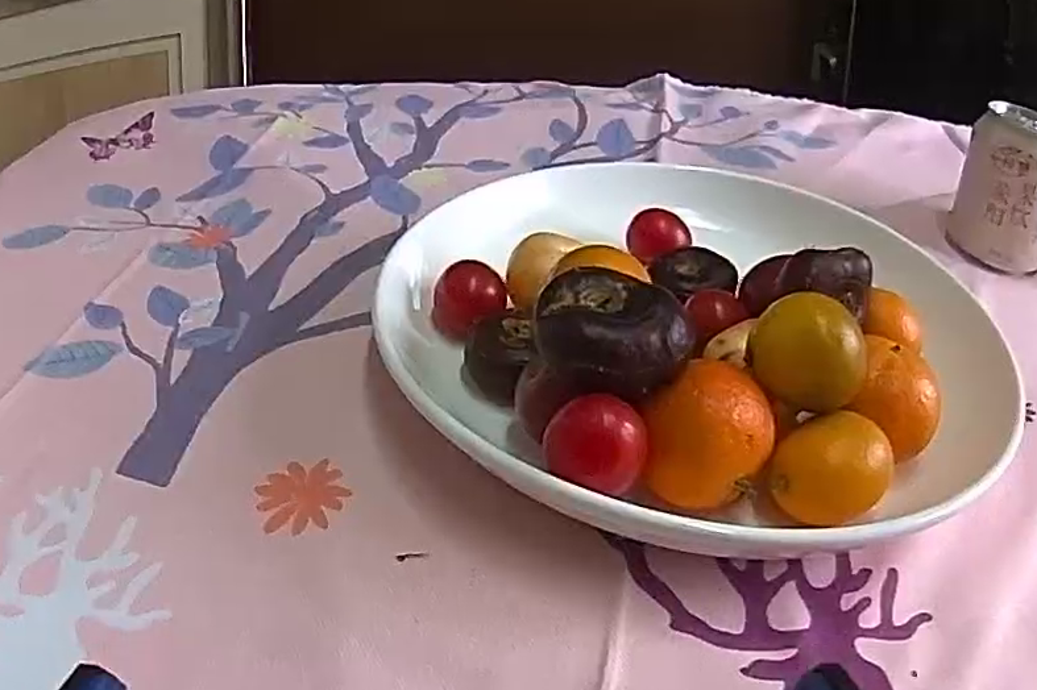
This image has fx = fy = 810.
**Question:** Report the depth value at the red tomato at pixel (597,435). Use millimetres.
**Answer:** 215 mm.

**Question:** Is the red tomato at pixel (597,435)'s width under 10 mm? (Y/N)
**Answer:** N.

**Question:** What is the depth value of the drink can? Use millimetres.
**Answer:** 350 mm.

**Question:** What's the distance from my viewpoint to the white plate? Use millimetres.
**Answer:** 379 mm.

